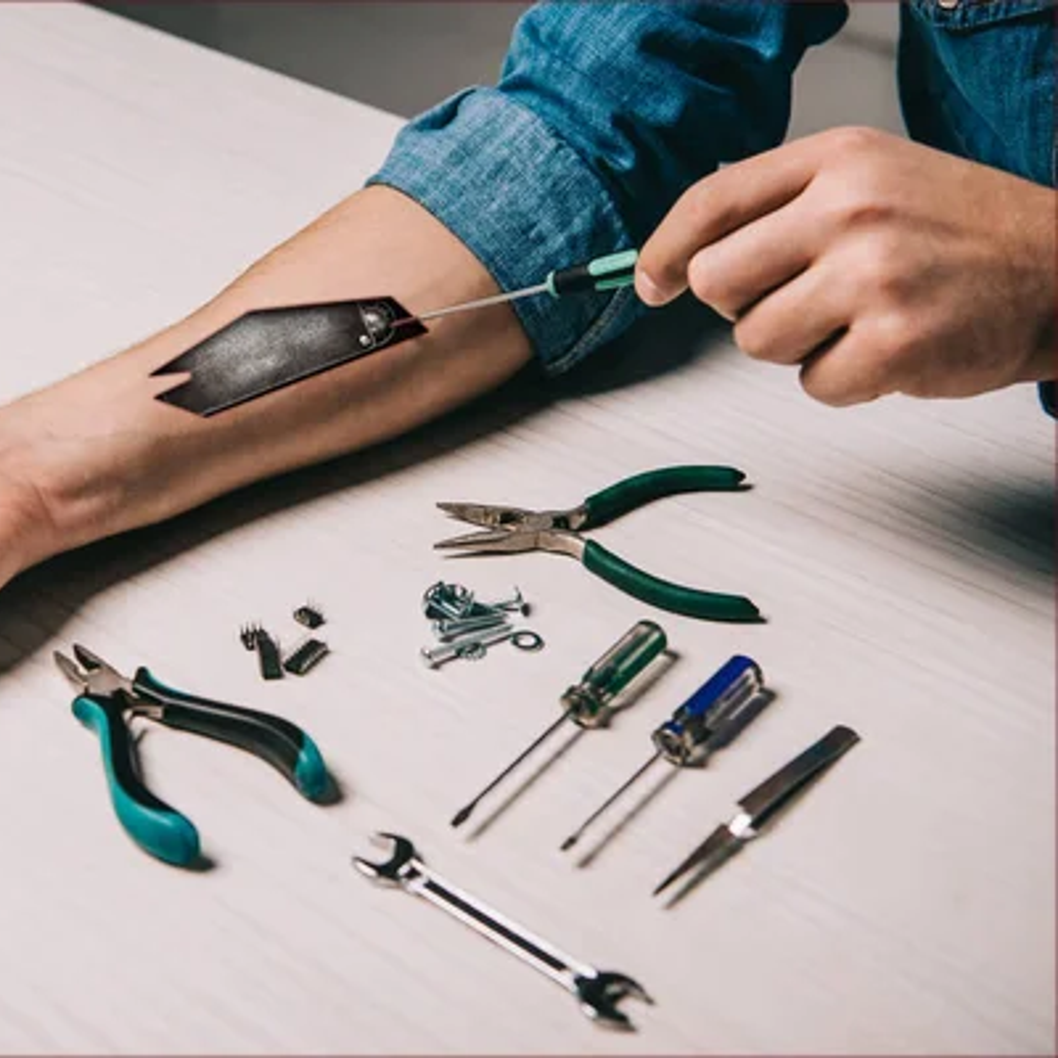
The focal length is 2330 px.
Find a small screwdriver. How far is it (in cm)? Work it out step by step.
Position in the image: (556, 284)
Edge pixels: (387, 326), (638, 260)
Span in pixels = √((638 − 387)² + (326 − 260)²) = 260 px
Actual span ≈ 9.6 cm
Depth = focal length × actual span ÷ span in pixels = 2330 × 9.6 ÷ 260 = 86.0 cm
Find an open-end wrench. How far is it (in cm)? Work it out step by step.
Position in the image: (503, 932)
Edge pixels: (353, 858), (630, 1022)
Span in pixels = √((630 − 353)² + (1022 − 858)²) = 322 px
Actual span ≈ 9.9 cm
Depth = focal length × actual span ÷ span in pixels = 2330 × 9.9 ÷ 322 = 71.6 cm
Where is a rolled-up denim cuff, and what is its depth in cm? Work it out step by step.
Position in the image: (517, 212)
Edge pixels: (437, 107), (612, 337)
Span in pixels = √((612 − 437)² + (337 − 107)²) = 289 px
Actual span ≈ 11.5 cm
Depth = focal length × actual span ÷ span in pixels = 2330 × 11.5 ÷ 289 = 92.7 cm
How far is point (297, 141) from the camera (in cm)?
113.4
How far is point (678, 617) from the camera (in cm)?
81.9
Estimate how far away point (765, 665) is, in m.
0.80
